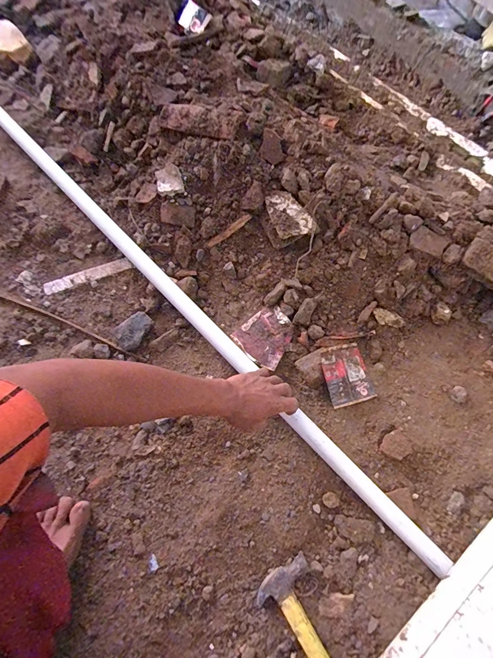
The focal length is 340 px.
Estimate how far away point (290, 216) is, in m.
0.650
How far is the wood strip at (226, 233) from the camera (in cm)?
69.1
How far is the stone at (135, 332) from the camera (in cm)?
65.3
